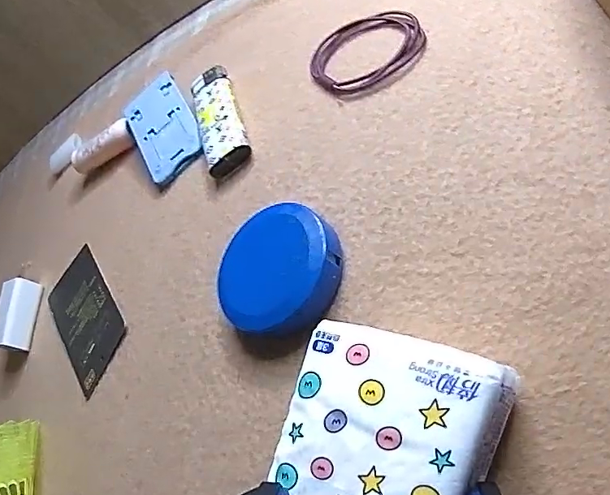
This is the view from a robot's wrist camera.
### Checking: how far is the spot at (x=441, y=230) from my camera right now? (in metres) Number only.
0.159

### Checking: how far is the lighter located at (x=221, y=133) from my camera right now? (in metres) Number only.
0.235

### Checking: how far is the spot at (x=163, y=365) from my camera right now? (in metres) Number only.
0.211

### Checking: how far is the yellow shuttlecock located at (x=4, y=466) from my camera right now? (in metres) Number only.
0.226

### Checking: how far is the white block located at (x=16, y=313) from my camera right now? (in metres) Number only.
0.299

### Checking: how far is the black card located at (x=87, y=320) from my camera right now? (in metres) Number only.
0.265

